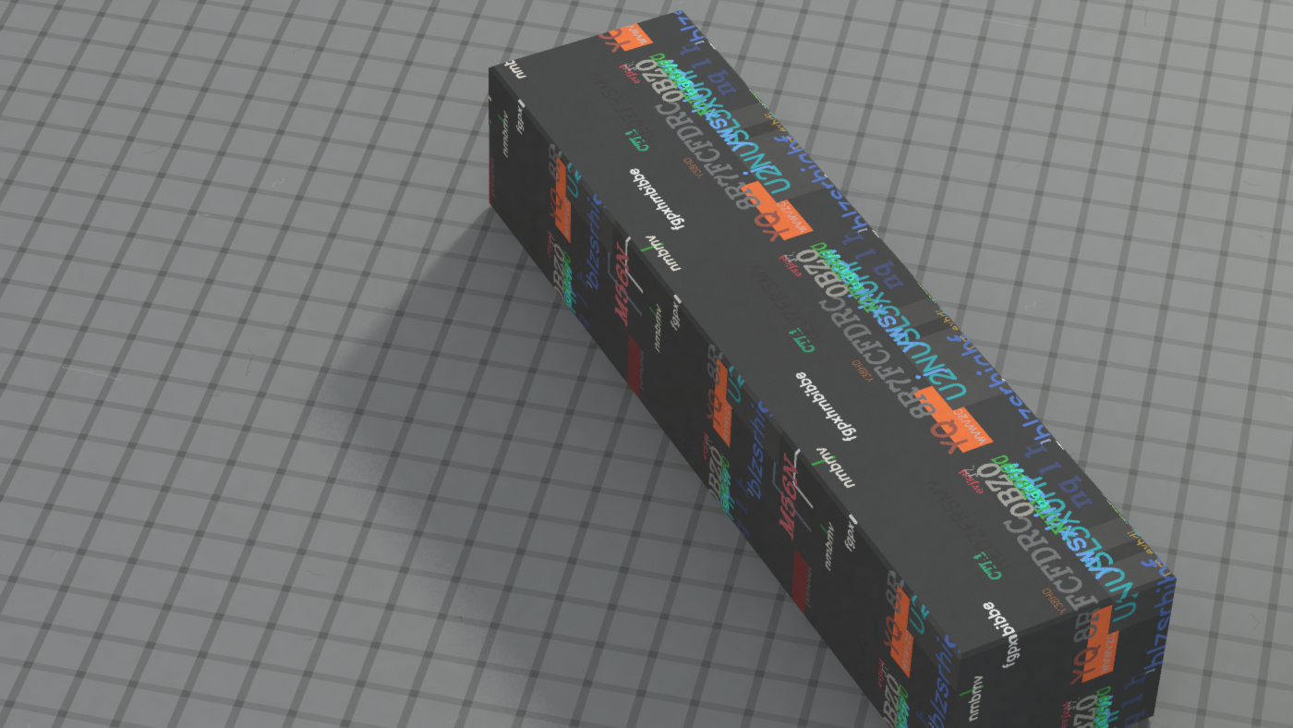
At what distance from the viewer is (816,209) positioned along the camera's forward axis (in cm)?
81.4

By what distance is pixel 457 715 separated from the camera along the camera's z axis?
758 mm

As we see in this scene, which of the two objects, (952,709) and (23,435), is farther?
(23,435)

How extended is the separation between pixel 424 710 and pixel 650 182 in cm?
13.1

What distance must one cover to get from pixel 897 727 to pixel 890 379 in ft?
0.234

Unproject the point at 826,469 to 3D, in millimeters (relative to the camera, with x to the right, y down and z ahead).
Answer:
(35, 21, 754)

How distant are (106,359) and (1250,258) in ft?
0.846

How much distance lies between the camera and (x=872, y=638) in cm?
75.2

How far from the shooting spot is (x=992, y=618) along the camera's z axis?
0.725 m

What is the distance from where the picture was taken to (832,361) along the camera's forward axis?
77.8 centimetres

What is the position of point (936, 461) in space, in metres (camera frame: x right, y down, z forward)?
(0.057, 0.019, 0.757)

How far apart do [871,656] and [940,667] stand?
0.030 metres

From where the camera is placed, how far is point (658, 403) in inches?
32.16

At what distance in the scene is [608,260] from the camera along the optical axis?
0.819 m

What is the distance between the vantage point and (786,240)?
0.806 m

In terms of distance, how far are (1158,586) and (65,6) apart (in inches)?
13.10

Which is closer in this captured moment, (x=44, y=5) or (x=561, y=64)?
(x=561, y=64)

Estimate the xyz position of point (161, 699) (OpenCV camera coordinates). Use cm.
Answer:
(-9.6, 6.7, 75.9)

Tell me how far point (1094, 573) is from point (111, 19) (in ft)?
1.022

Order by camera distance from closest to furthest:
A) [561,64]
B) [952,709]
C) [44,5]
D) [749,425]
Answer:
[952,709] < [749,425] < [561,64] < [44,5]

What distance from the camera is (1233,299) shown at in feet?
2.813

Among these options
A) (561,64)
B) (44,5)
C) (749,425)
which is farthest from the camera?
(44,5)
